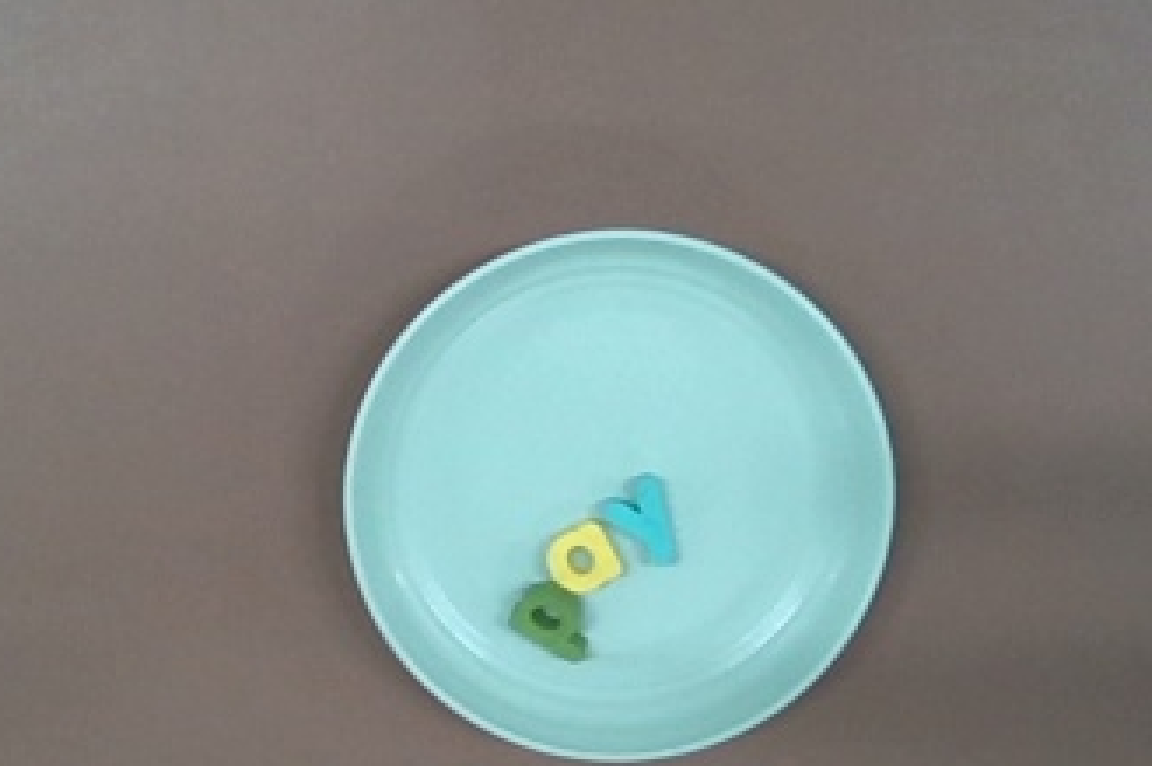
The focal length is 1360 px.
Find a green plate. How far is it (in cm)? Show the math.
Pixel: (523, 369)
Endpoints: (344, 496), (894, 496)
Size in pixels = 894 − 344 = 550 px
Real size ≈ 19.9 cm
Distance = focal length × real size ÷ size in pixels = 1360 × 19.9 ÷ 550 = 49.2 cm
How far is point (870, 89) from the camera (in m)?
0.477
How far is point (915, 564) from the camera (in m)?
0.515
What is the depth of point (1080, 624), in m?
0.514
